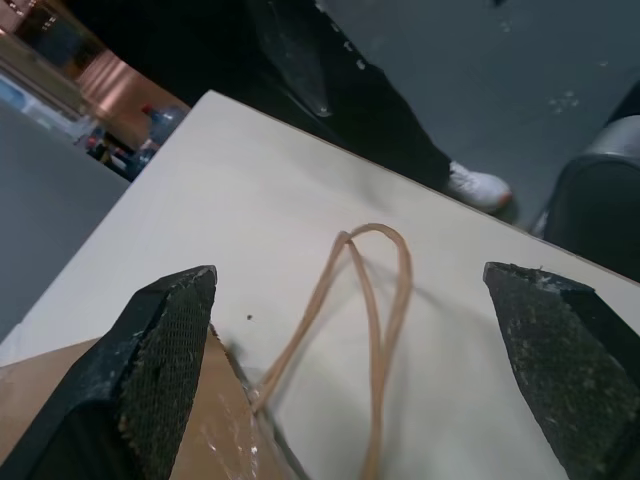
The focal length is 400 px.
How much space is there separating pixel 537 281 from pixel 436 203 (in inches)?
4.23

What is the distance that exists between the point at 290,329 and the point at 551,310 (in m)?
0.141

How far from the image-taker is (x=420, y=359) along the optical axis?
152 millimetres

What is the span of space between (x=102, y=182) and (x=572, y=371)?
1052 millimetres

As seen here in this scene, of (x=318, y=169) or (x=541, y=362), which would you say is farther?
(x=318, y=169)

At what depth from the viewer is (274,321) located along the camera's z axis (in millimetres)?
209

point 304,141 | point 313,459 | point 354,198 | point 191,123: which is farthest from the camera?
point 191,123

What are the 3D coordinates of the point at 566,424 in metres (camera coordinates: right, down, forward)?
(0.044, 0.033, 0.069)

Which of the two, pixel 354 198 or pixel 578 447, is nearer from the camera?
pixel 578 447

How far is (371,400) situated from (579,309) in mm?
102

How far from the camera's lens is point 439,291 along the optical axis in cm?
16.2

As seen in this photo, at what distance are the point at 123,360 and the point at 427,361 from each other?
117mm

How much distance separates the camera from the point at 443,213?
180mm

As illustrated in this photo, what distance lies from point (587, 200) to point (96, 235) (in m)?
0.515

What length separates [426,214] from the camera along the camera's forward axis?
0.185 meters

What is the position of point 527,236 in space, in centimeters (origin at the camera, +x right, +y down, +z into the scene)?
(8.2, -0.2, 15.3)

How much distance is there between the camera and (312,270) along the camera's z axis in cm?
21.1

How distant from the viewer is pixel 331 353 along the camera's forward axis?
0.582 feet

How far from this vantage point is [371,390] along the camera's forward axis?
0.515ft

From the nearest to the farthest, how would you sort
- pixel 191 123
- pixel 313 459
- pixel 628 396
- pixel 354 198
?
pixel 628 396
pixel 313 459
pixel 354 198
pixel 191 123

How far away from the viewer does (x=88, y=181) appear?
91.4 cm

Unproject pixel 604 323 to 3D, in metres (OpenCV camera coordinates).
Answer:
(0.049, 0.014, 0.067)

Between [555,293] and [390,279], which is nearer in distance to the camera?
[555,293]
